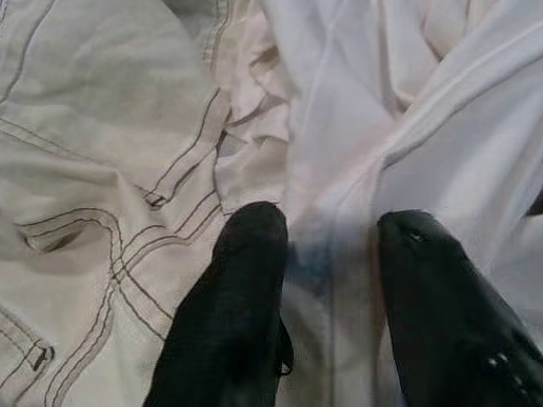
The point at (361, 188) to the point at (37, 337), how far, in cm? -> The distance is about 16.7 cm.
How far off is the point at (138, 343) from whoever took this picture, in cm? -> I'd say 15.8 cm.
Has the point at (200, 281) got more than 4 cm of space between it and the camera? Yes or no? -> yes
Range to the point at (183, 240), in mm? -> 175 mm or so.
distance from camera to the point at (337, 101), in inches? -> 5.4 in or so.
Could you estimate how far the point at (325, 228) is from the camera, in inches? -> 4.0 in from the camera.
